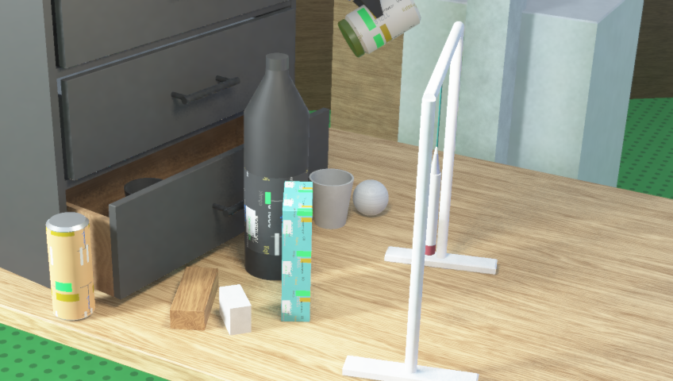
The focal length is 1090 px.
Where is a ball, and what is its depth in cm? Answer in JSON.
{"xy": [370, 198], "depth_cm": 168.3}
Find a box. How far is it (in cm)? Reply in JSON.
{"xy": [296, 251], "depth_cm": 137.0}
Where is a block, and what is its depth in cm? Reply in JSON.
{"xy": [194, 298], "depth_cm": 140.2}
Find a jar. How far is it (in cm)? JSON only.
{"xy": [380, 28], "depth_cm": 188.9}
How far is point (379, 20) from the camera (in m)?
1.89
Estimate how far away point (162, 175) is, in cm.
171.5
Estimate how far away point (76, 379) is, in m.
2.63
